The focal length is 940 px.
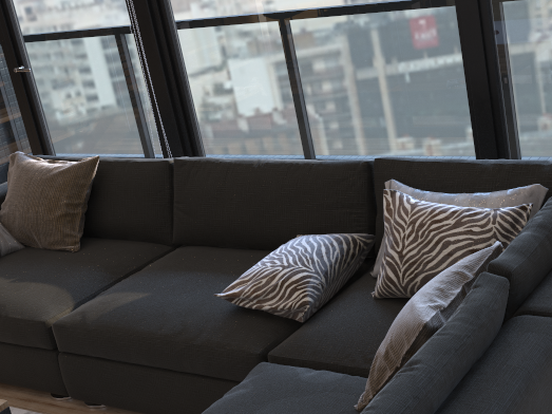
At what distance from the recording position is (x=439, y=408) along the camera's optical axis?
195cm

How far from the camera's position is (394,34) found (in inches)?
145

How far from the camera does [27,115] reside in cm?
512

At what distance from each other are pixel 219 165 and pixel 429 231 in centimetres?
120

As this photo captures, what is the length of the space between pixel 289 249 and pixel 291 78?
1.13 m

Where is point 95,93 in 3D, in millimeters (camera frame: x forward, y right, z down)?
(4809, -901, -572)

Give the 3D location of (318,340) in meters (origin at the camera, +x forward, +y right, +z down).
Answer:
(2.82, 0.13, 0.40)

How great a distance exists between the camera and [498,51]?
136 inches

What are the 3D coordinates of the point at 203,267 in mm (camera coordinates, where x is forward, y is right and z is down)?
(3565, -270, 227)

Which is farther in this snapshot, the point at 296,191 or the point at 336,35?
the point at 336,35

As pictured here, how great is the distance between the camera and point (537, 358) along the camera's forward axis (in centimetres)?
207

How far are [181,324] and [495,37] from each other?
5.10 ft

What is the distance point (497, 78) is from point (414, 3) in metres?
0.44

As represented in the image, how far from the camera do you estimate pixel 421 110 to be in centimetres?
374

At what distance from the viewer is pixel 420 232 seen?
284cm

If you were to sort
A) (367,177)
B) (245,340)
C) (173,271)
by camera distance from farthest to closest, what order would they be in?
(173,271)
(367,177)
(245,340)

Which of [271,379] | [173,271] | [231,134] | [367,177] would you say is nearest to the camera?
[271,379]

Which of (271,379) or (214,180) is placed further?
(214,180)

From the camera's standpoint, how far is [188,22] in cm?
428

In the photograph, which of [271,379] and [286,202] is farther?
[286,202]

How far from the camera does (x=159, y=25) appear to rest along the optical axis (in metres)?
4.34

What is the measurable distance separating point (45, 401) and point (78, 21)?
1.95 meters

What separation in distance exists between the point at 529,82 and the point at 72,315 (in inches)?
73.8
